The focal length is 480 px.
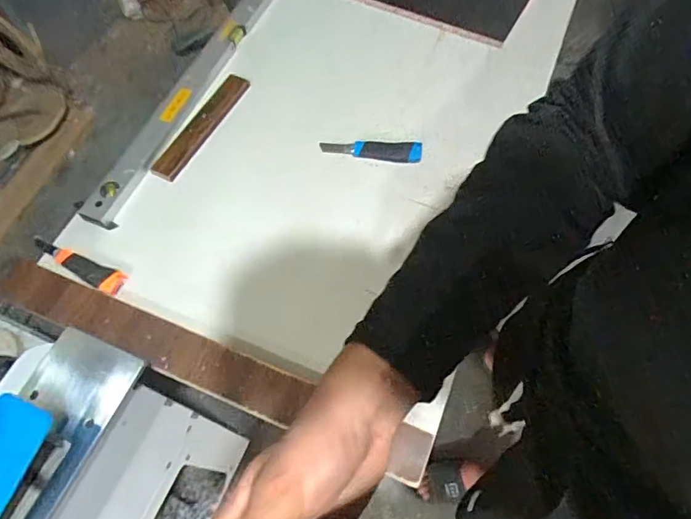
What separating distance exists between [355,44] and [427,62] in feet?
0.686

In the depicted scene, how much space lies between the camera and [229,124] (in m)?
0.849

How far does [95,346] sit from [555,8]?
111.4 cm

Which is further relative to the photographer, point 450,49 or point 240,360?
point 450,49

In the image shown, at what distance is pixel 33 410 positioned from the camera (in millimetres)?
560

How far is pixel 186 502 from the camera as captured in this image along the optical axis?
118.9 centimetres

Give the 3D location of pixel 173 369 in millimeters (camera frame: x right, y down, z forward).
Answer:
(-248, 159, 691)

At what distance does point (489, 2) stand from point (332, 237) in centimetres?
69.5

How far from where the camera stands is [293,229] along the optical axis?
2.885 ft

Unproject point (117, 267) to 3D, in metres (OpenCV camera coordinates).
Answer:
(-0.372, 0.013, 0.781)

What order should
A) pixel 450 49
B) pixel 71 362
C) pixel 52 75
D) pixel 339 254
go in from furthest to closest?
pixel 52 75 > pixel 450 49 > pixel 339 254 > pixel 71 362

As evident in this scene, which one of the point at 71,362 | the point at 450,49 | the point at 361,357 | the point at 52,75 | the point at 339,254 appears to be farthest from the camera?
the point at 52,75

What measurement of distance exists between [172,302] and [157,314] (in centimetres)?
2.7

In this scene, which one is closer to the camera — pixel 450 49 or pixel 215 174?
pixel 215 174

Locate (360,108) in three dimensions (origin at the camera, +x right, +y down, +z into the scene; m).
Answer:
(0.040, -0.398, 1.262)

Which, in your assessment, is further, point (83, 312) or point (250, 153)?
point (250, 153)

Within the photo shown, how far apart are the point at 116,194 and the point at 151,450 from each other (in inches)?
18.32

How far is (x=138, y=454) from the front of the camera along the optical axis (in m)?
0.860

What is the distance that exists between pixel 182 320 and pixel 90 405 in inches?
6.45

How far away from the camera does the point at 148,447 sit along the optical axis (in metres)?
0.869

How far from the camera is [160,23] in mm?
1846

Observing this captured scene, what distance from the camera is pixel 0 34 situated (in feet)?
5.730

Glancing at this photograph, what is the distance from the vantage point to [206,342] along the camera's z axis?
0.707 m
